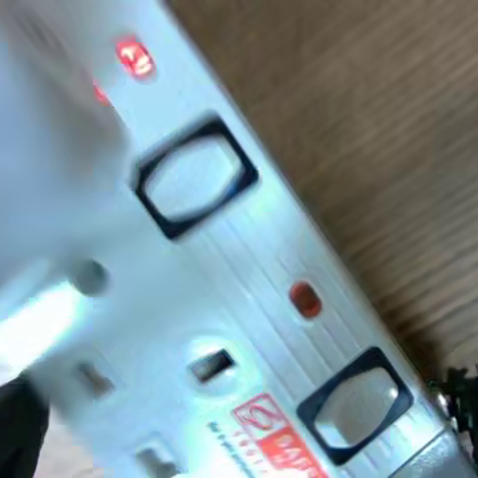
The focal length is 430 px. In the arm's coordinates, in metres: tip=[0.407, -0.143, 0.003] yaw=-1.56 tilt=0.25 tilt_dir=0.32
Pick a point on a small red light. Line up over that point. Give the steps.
Small red light: at (133, 56)
Where the gripper would land: (257, 396)
Gap right in the image ~ -0.022 m
Gap up in the image ~ 0.069 m
Image right, in the arm's axes = (cos(yaw), sin(yaw)) = (cos(-1.56), sin(-1.56)) = (0.011, -1.000)
Image up, in the arm's axes = (-sin(yaw), cos(yaw)) = (1.000, 0.011)
Move = gap right * image right + gap up * image up = -0.022 * (0.011, -1.000) + 0.069 * (1.000, 0.011) = (0.069, 0.023) m
New position = tip + move = (0.407, -0.143) + (0.069, 0.023) = (0.476, -0.120) m
Length of the move = sqrt(0.069**2 + 0.023**2) = 0.073 m
Lined up to begin with (within 0.02 m)? 0.073 >= 0.02, so no
